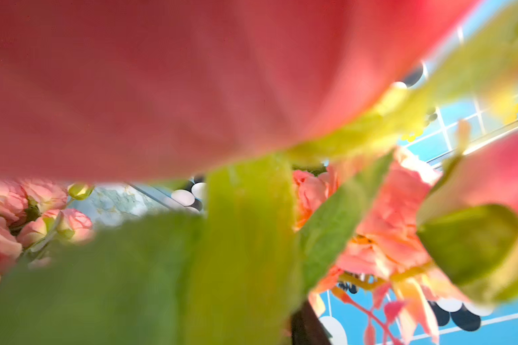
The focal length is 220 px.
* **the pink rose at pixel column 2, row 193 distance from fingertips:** 35.3 centimetres
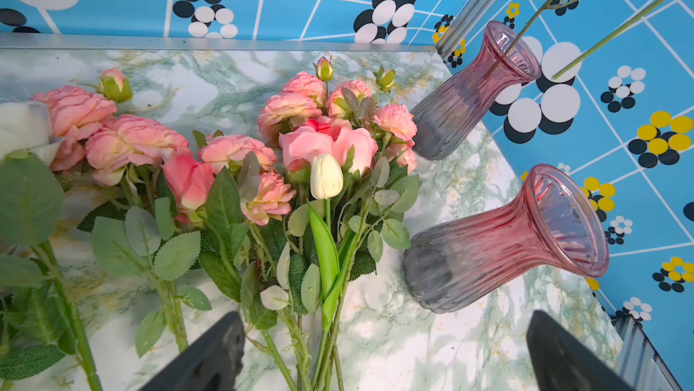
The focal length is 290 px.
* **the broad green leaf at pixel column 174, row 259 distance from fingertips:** 23.7 centimetres
